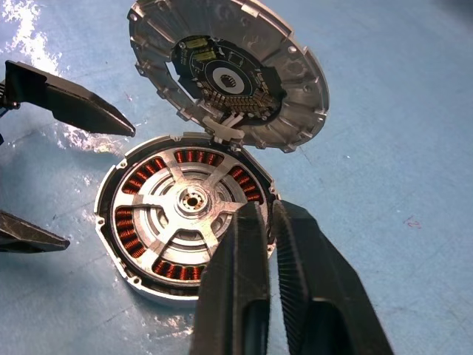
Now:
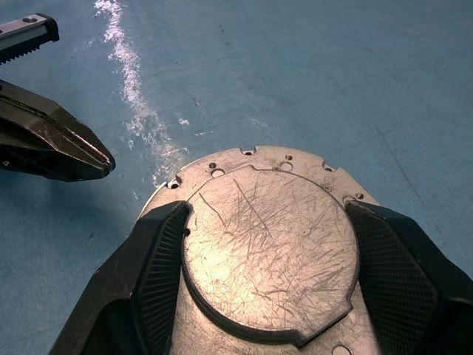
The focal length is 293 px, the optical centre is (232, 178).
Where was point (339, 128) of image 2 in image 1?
hidden
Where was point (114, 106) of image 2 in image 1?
hidden
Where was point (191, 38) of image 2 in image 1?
[116, 39]
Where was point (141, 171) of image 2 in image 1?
[89, 161]
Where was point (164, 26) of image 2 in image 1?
[88, 26]
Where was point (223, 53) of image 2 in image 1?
hidden
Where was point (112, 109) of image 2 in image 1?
hidden
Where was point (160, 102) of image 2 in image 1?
hidden
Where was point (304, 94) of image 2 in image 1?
hidden
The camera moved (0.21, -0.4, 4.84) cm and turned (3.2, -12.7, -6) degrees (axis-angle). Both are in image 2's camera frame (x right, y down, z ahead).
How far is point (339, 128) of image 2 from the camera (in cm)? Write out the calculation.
Same point in image 1: hidden, so can't triangulate
Depth by eye ≈ 20.2 cm
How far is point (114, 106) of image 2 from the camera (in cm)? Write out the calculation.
Same point in image 1: hidden, so can't triangulate
Depth by eye ≈ 19.9 cm
